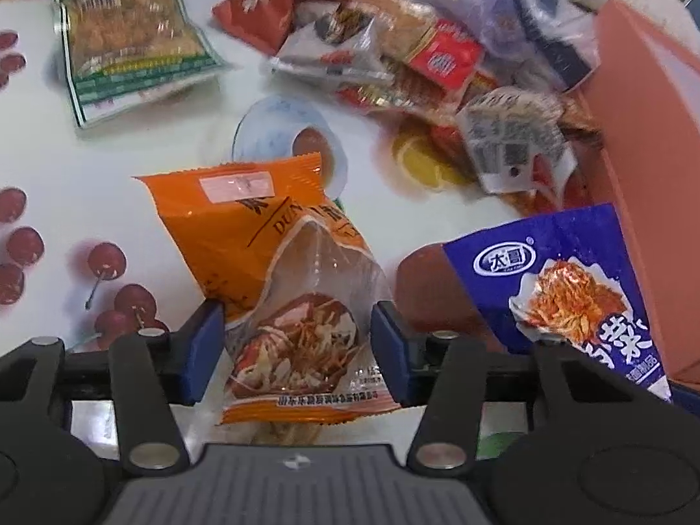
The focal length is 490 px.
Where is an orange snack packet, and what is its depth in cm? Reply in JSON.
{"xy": [262, 240], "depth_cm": 14.4}
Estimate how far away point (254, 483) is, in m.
0.055
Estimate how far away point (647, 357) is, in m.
0.170
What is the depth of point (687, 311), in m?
0.217
